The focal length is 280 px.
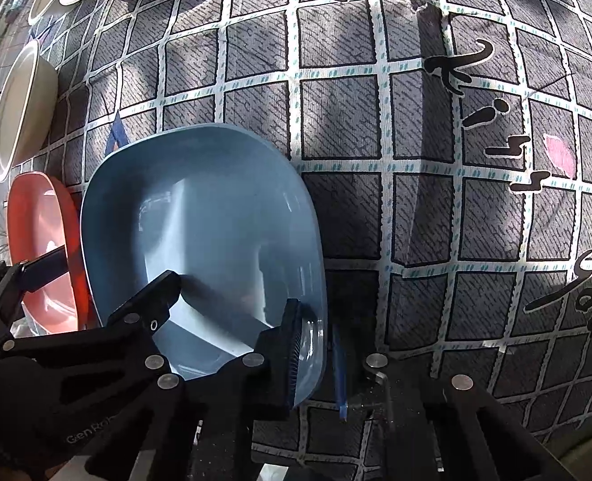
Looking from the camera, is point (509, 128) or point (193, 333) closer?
point (509, 128)

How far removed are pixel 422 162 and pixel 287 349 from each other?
0.305 ft

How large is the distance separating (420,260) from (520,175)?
66 mm

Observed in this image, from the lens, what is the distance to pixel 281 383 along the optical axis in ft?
0.226

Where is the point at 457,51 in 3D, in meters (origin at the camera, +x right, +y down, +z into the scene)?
(0.075, -0.090, 0.091)

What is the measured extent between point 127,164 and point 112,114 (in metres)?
0.063

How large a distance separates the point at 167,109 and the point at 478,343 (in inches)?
8.49

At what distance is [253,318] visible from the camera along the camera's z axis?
0.444ft

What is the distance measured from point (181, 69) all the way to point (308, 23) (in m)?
0.077

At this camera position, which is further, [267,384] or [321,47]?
[321,47]

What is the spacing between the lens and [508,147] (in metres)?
0.094

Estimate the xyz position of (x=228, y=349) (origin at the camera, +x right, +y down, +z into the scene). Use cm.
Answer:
(-3.7, 6.0, 14.1)

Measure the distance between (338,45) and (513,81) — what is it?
9.0cm

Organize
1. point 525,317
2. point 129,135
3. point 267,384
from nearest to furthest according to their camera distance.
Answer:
1. point 267,384
2. point 525,317
3. point 129,135

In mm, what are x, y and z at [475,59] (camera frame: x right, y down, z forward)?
(84, -87, 89)

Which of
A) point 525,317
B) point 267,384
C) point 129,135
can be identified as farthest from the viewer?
point 129,135

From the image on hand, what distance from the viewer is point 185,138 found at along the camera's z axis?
11.4cm

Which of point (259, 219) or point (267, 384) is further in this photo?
point (259, 219)

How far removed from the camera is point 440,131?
0.103 metres

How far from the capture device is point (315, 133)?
0.118 metres

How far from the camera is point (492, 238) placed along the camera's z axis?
104 millimetres

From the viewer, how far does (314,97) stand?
0.115m

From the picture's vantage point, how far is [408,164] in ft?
0.361
